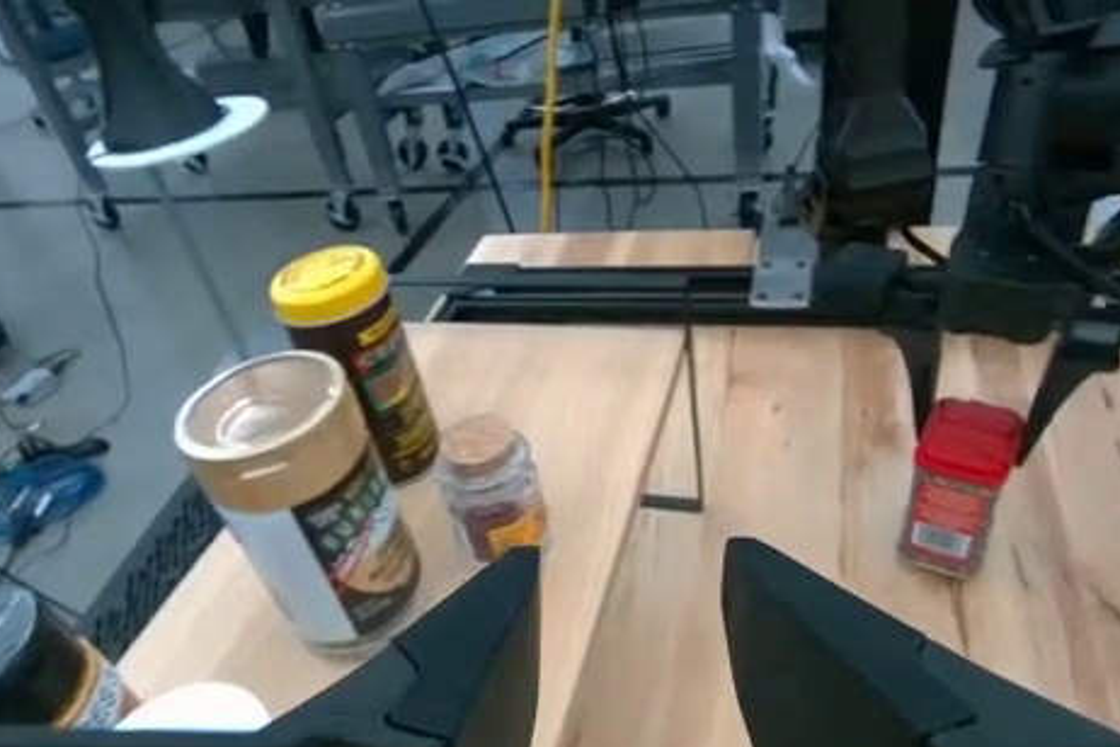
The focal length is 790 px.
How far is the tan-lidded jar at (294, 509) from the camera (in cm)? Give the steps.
Real size ≈ 5.3 cm
Edges: (237, 540), (378, 464)
Size in pixels = √((378 − 237)² + (540 − 464)²) = 160 px
Depth = focal length × real size / size in pixels = 790 × 5.3 / 160 = 26.2 cm
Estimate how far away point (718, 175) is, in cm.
264.3
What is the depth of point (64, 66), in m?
3.067
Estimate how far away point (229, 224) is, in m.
2.958
